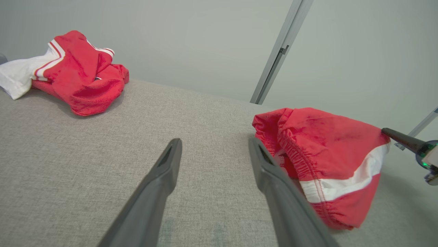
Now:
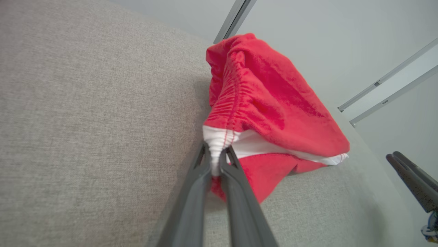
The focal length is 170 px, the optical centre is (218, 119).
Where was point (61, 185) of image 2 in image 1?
[170, 203]
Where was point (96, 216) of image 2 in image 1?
[190, 224]
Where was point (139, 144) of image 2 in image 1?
[210, 179]
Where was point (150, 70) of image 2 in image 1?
[210, 130]
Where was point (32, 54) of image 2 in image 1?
[145, 128]
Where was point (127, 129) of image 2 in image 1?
[202, 169]
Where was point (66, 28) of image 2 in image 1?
[159, 110]
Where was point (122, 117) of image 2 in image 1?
[198, 162]
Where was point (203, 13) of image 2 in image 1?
[239, 80]
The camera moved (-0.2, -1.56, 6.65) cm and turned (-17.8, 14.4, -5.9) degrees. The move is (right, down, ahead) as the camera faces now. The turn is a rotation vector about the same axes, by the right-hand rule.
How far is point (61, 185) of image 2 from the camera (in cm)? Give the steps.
Same point in image 1: (170, 203)
Lens distortion: too large to triangulate
Depth by eye: about 9.3 cm
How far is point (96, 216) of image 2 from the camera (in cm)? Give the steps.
Same point in image 1: (190, 224)
Lens distortion: small
With the camera's turn undone = (190, 224) rotated by (17.8, -14.4, 5.9) degrees = (142, 161)
Disparity in y = 161 - 216 = -55 px
Pixels from centre = 161 - 119 = 42 px
Depth = (focal length * move down - pixels from centre * move ahead) / disparity = (170 * (-1.56) - 42 * 6.65) / (-55) = (-265.2 - 279.3) / (-55) = -544.5 / (-55) = 9.9 cm
